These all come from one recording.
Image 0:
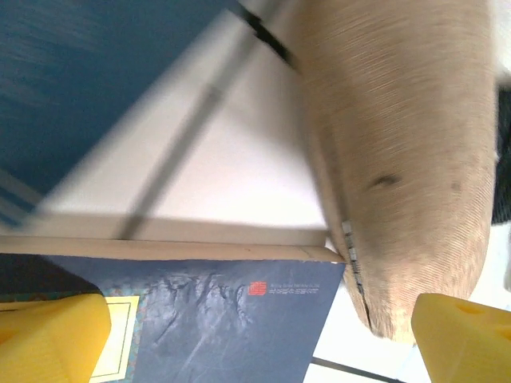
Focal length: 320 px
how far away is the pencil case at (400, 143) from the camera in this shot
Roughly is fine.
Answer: It's about 9 cm away.
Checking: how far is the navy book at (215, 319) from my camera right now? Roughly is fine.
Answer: Around 11 cm.
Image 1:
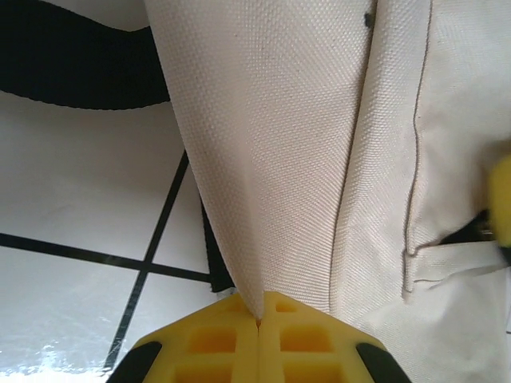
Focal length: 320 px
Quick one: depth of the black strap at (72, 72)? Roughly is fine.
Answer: It's roughly 10 cm from the lens.
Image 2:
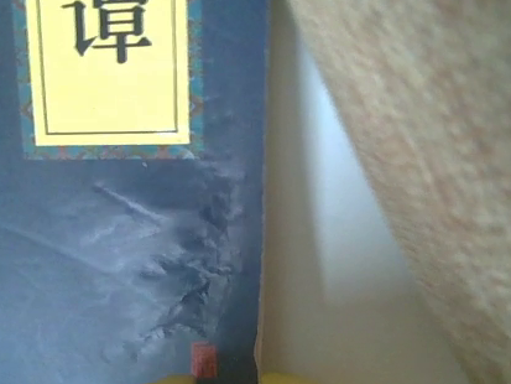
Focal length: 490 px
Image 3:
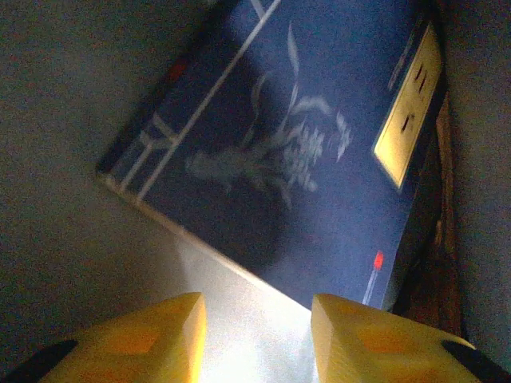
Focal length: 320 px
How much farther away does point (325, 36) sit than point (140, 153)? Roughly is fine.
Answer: About 4 cm further away.
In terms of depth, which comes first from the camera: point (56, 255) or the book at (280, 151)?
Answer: Point (56, 255), it seems.
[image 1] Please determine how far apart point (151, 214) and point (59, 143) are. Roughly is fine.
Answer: Best guess: 4 cm.
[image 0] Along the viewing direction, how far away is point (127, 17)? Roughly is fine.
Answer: About 7 cm from the camera.
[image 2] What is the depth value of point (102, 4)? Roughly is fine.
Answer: It's about 8 cm away.
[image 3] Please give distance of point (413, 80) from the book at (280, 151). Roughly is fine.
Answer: My estimate is 11 cm.
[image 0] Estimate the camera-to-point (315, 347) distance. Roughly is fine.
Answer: 14 cm or so.
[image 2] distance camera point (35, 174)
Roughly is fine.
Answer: Around 9 cm.
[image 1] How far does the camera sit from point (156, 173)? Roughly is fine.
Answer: That's 13 cm.
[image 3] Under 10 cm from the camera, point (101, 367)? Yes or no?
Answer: yes
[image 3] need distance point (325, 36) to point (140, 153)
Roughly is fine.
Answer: About 9 cm, straight-line.
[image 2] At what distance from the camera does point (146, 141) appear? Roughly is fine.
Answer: Around 9 cm.
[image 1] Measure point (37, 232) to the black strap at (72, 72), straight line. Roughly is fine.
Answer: Approximately 5 cm.
